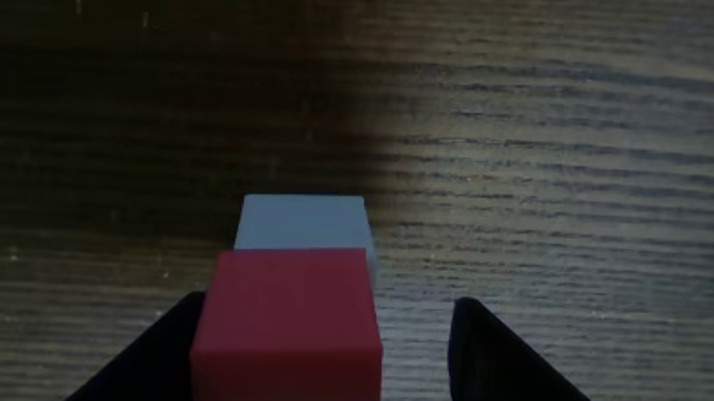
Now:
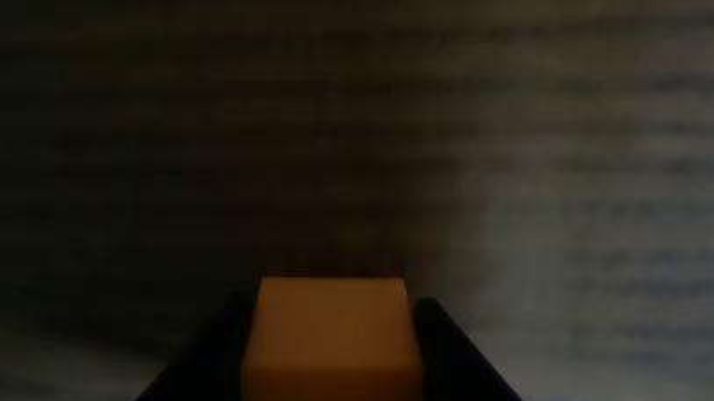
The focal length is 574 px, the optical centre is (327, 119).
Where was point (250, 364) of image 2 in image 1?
on the gripper
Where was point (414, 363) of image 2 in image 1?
on the gripper
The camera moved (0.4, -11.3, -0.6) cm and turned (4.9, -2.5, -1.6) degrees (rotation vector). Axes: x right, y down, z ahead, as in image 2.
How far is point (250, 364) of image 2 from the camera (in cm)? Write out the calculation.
Match in image 1: it moves with the camera, so can't triangulate
Depth ≈ 7.7 cm
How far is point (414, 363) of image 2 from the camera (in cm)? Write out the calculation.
Match in image 1: it moves with the camera, so can't triangulate
Depth ≈ 7.7 cm
